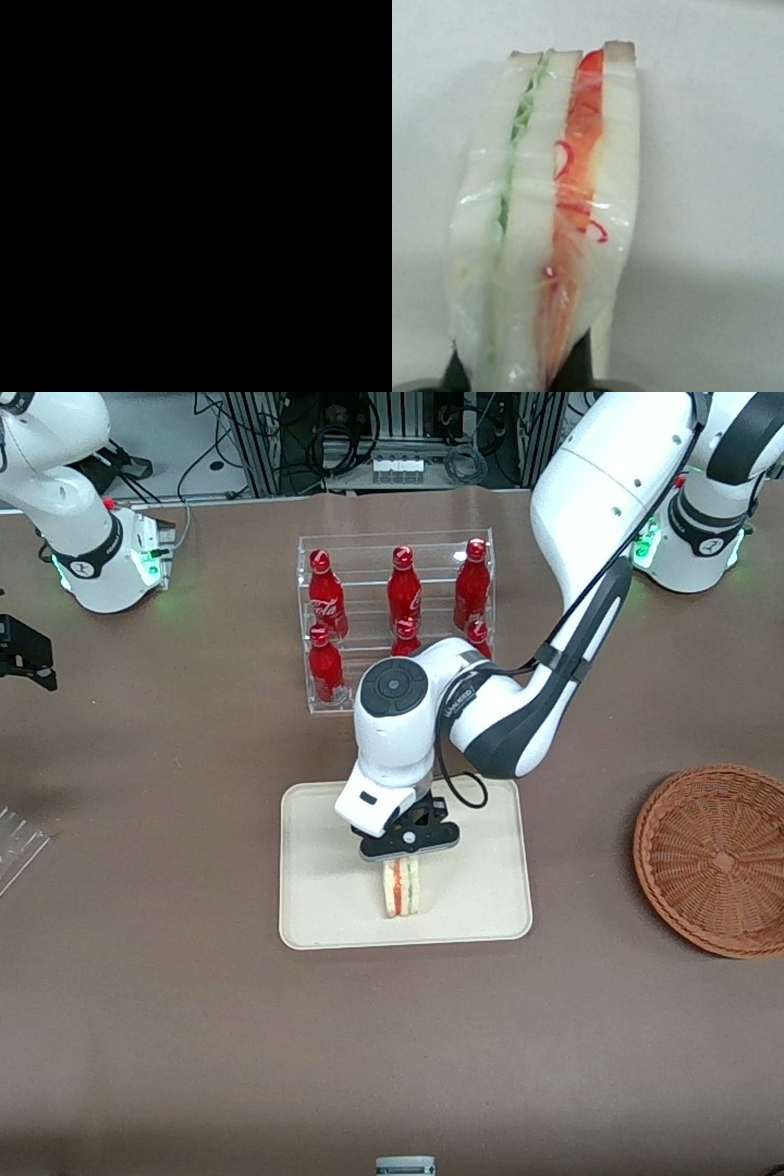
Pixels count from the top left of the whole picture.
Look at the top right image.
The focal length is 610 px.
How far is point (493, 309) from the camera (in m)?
0.135
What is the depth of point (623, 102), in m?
0.170
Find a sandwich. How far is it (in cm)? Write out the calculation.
Position in the image: (548, 229)
Edges: (449, 266), (615, 297)
Size in the image = √((615 - 449)² + (297 - 266)²) = 169 px
True size ≈ 4.0 cm
Depth = focal length · true size / size in the image = 610 · 4.0 / 169 = 14.4 cm
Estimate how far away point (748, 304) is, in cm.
24.1
